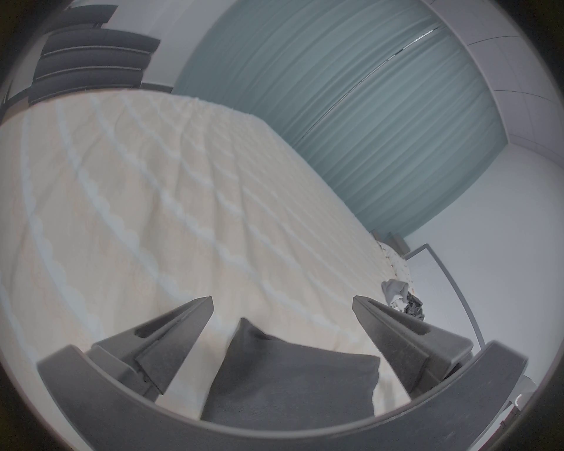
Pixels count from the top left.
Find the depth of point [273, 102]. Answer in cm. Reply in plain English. The distance between the lens and point [273, 102] is 119.3 cm.
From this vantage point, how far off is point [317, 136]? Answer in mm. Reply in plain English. Along the camera's viewing axis, point [317, 136] is 1289 mm out.
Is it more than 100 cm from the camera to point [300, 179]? No.
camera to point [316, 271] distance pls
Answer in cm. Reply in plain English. The camera sees point [316, 271] at a depth of 31.0 cm.
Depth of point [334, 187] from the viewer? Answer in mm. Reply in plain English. In this image, the depth of point [334, 187] is roughly 1510 mm.
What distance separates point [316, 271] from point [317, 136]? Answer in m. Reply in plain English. The straight-line distance between point [316, 271] and point [317, 136] is 1.384 m.
